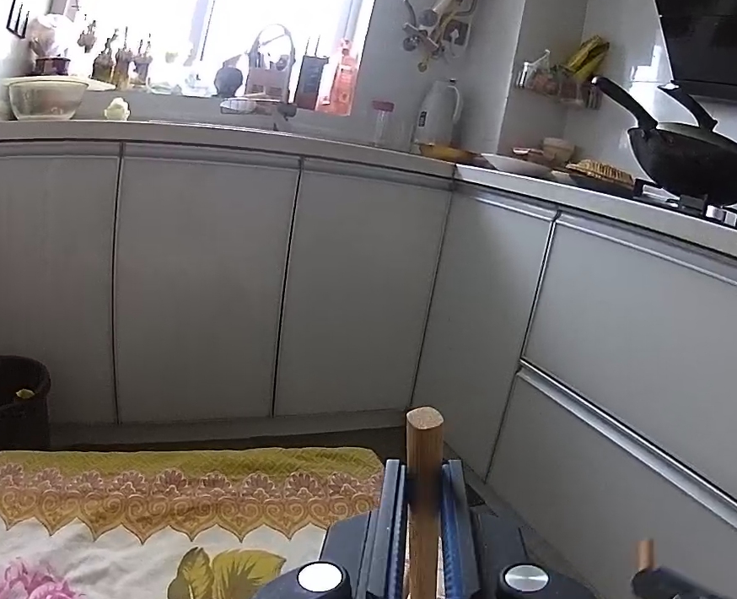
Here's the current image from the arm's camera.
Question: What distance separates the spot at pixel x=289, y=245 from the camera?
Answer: The spot at pixel x=289, y=245 sits about 118.9 centimetres away.

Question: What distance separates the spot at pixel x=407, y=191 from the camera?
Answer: The spot at pixel x=407, y=191 sits about 126.6 centimetres away.

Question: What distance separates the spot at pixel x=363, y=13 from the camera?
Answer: The spot at pixel x=363, y=13 sits about 162.2 centimetres away.

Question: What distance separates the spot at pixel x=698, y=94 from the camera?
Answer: The spot at pixel x=698, y=94 sits about 111.2 centimetres away.

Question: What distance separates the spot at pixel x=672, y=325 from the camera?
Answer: The spot at pixel x=672, y=325 sits about 71.7 centimetres away.

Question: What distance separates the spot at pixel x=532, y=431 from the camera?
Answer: The spot at pixel x=532, y=431 sits about 100.9 centimetres away.

